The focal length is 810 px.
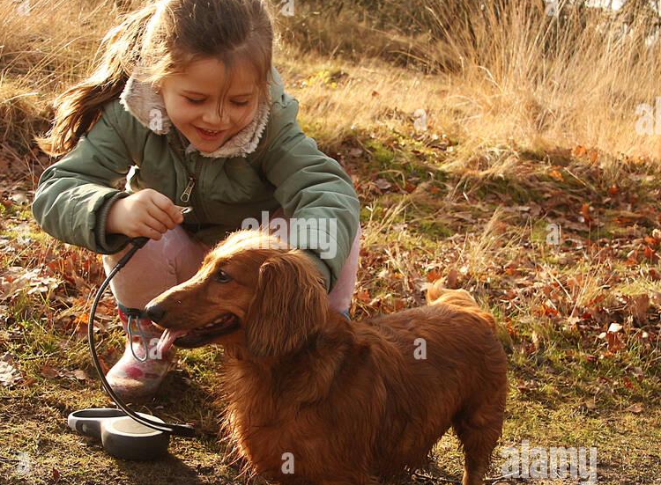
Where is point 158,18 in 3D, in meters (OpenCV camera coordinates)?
(-0.66, -0.85, 3.08)

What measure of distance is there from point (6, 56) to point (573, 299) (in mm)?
5060

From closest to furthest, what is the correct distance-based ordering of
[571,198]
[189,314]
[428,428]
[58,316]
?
[189,314] → [428,428] → [58,316] → [571,198]

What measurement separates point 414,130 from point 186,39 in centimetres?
523

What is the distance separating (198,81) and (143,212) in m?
0.53

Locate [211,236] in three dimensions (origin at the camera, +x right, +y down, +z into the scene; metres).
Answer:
(-0.54, -0.03, 3.63)

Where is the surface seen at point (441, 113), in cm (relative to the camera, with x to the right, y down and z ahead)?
(113, -130, 834)

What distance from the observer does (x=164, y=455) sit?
10.7ft

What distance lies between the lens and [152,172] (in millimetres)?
3391

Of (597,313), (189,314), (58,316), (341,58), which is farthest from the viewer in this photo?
(341,58)

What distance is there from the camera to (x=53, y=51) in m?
6.91

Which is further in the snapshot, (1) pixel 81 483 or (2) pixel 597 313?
(2) pixel 597 313

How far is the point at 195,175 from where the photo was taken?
3.36 metres

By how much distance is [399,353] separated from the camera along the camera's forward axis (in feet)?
9.35

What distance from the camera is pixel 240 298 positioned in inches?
98.2

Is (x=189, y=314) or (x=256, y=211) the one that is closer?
(x=189, y=314)

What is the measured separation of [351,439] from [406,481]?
2.71 feet

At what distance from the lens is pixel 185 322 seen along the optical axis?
2.42 meters

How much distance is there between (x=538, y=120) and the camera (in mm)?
8231

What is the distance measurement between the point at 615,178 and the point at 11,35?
5.48 meters

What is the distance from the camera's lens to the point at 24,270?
4.39m

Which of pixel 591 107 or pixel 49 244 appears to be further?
pixel 591 107

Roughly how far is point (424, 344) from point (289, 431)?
25.2 inches
